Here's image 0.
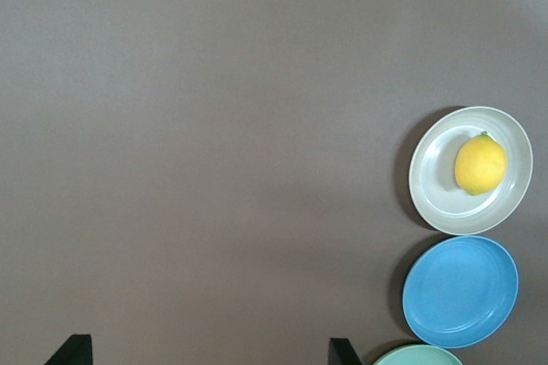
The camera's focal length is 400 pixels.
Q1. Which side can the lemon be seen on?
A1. Right.

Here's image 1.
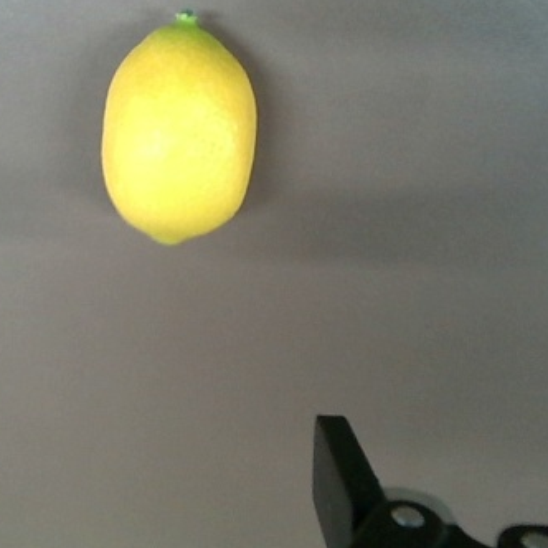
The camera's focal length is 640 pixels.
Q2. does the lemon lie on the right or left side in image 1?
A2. Left.

